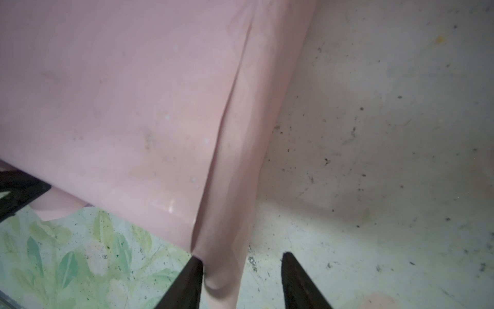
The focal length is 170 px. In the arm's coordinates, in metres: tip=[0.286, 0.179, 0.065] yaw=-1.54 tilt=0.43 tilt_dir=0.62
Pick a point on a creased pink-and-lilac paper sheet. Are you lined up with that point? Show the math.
Creased pink-and-lilac paper sheet: pixel (143, 90)
Spot straight below the gripper: (256, 220)
Error right in the image ≈ -0.026 m
Error up in the image ≈ 0.078 m
Image right, in the arm's axes = (cos(yaw), sin(yaw)) = (cos(-1.54), sin(-1.54)) = (0.031, -1.000)
Image up, in the arm's axes = (-sin(yaw), cos(yaw)) = (1.000, 0.031)
Move = error right × image right + error up × image up = -0.026 × (0.031, -1.000) + 0.078 × (1.000, 0.031) = (0.077, 0.028) m
Target = tip + move = (0.286, 0.179) + (0.077, 0.028) = (0.363, 0.207) m
Distance to move = √(0.077² + 0.028²) = 0.082 m
Lined up (within 0.02 m)? 0.082 ≥ 0.02, so no
